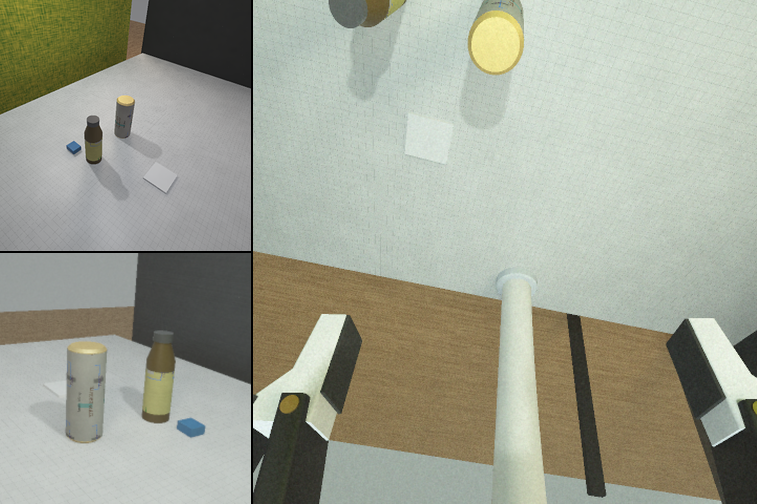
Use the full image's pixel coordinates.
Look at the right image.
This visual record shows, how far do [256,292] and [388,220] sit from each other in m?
1.750

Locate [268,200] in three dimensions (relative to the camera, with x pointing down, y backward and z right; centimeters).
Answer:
(-9.7, -61.7, -45.0)

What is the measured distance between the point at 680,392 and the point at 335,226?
8.582 feet

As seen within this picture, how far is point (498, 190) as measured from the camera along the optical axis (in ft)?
1.931

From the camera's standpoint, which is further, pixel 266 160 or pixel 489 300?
pixel 489 300

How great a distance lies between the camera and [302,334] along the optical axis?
217.3cm

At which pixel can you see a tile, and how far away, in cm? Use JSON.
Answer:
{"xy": [428, 137], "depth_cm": 51.8}

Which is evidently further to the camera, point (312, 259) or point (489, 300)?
point (489, 300)

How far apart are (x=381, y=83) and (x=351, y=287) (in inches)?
60.96

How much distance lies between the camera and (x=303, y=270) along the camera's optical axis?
67.65 inches

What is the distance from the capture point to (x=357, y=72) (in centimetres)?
45.8

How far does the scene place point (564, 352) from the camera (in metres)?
2.177

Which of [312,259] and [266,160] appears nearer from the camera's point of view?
[266,160]

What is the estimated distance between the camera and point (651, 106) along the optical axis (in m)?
0.486

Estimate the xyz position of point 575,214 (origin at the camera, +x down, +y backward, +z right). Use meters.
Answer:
(-0.067, -0.621, 0.124)

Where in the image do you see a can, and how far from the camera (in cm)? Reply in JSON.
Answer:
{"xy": [497, 35], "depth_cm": 31.2}

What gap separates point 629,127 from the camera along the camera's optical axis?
0.508 meters

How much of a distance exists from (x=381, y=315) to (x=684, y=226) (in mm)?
1761

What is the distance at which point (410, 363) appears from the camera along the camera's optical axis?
7.830 ft
